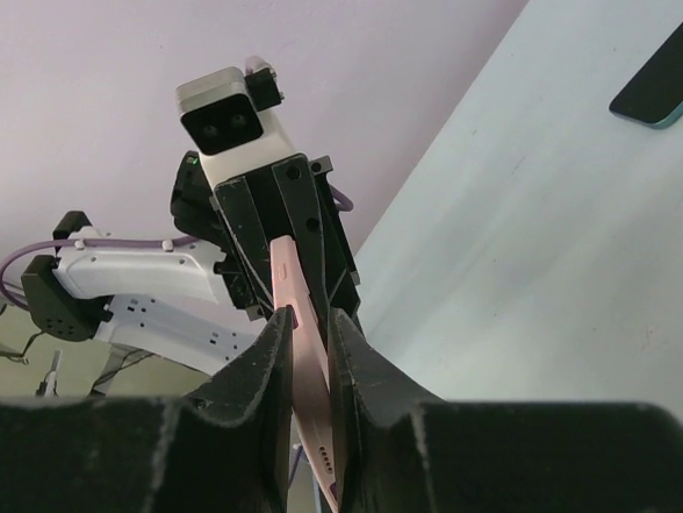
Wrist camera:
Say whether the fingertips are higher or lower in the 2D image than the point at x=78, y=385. higher
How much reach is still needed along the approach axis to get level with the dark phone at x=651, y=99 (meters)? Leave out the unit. 0.278
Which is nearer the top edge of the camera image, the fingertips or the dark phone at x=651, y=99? the dark phone at x=651, y=99
